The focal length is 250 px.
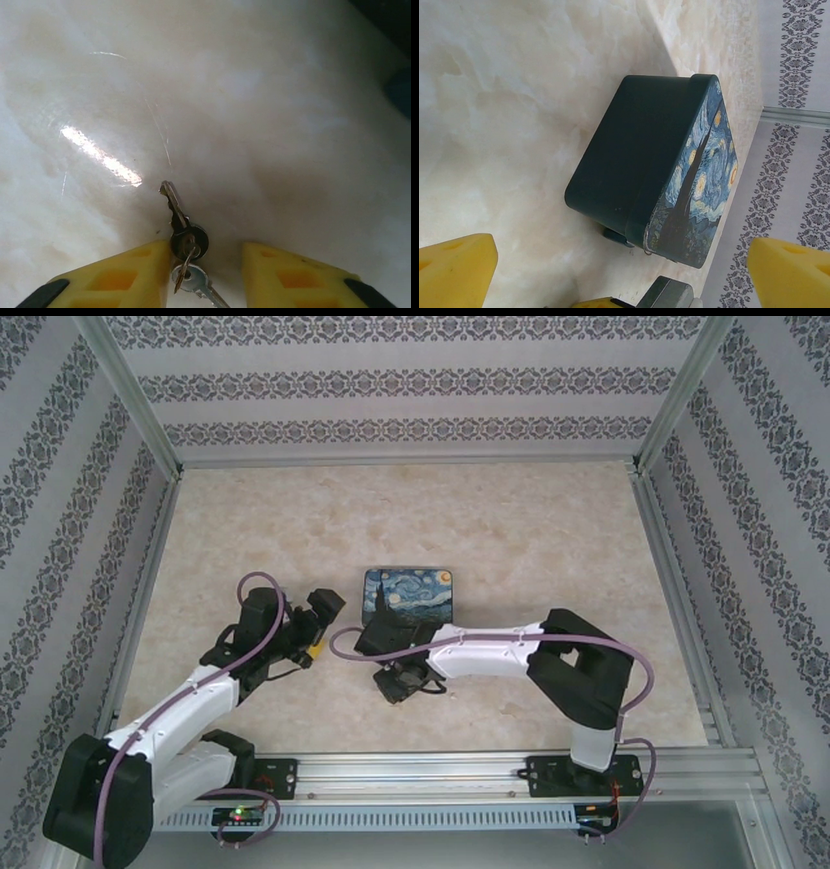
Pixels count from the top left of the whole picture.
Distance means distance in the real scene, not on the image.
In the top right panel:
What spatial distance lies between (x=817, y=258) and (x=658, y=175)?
0.091m

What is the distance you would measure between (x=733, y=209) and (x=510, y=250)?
759mm

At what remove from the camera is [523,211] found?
0.163 m

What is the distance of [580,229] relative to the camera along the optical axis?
0.697 feet

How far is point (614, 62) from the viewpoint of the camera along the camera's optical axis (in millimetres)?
200

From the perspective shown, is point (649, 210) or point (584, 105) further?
point (584, 105)

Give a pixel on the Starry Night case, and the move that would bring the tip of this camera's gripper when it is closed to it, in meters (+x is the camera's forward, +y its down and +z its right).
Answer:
[640, 166], offset (0.072, -0.027, 0.012)

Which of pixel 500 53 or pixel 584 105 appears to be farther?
pixel 584 105

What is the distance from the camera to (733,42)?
1.374ft

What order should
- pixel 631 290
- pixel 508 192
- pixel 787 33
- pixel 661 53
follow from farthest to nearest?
pixel 787 33 > pixel 631 290 > pixel 661 53 > pixel 508 192

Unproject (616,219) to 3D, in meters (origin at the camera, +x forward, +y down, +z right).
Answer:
(0.160, 0.040, -0.002)

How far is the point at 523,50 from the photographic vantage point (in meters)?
0.140

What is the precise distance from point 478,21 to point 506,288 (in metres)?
0.159

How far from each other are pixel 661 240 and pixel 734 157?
0.511 feet

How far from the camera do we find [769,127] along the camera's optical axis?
82.8cm

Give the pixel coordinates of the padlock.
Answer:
(617, 236)

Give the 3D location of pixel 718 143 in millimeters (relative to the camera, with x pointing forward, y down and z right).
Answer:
(215, -10, 84)

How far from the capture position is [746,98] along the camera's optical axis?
1.897ft

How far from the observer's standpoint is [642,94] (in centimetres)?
19.5
